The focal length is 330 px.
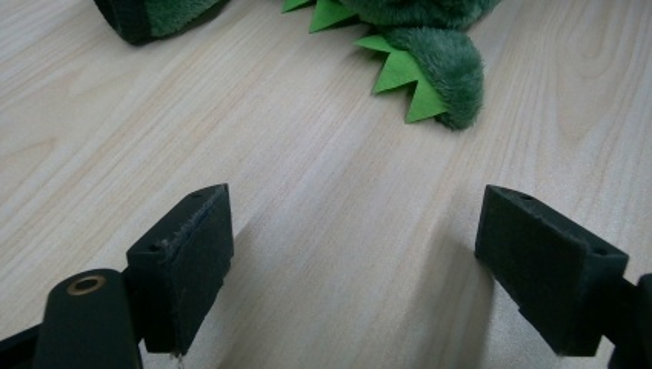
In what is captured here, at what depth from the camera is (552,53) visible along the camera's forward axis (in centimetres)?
14.8

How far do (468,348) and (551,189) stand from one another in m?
0.063

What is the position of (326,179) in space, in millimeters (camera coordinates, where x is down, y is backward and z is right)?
(-2, -117, 0)

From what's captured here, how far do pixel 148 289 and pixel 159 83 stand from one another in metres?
0.105

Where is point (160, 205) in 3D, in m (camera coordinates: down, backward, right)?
(0.007, -0.112, -0.056)

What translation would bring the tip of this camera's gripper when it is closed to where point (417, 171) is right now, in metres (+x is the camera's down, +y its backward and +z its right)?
(-0.012, -0.005, 0.023)

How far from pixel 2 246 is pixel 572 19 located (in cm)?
24.8

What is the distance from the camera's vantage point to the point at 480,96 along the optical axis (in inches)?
4.76

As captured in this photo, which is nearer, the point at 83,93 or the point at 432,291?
the point at 432,291

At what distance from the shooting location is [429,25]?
12.3 centimetres

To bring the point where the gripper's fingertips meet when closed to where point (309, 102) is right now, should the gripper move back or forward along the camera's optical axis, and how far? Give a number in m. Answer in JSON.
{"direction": "forward", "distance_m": 0.020}

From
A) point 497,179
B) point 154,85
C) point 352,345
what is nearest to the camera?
point 352,345

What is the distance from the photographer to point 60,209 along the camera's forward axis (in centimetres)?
11.1

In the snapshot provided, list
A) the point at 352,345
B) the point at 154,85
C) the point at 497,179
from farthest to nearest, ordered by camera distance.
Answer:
the point at 154,85
the point at 497,179
the point at 352,345

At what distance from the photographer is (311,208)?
4.41 inches

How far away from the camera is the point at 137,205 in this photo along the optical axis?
0.112m

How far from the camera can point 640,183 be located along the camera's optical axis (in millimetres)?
117

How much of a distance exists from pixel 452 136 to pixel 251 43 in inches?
3.79

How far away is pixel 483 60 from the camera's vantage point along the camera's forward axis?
0.477ft

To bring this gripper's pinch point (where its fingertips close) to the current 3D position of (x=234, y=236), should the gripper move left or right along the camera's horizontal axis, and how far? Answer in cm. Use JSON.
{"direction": "left", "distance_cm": 3.9}

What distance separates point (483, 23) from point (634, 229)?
10.6 cm

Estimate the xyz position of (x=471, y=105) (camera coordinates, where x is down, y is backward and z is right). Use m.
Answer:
(-0.029, -0.120, 0.052)

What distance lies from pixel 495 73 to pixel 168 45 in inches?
5.70

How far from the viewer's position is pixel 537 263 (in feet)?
0.223

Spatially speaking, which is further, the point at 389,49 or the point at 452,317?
the point at 389,49

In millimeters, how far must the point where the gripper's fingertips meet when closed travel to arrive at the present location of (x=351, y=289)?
28

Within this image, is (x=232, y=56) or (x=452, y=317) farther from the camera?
(x=232, y=56)
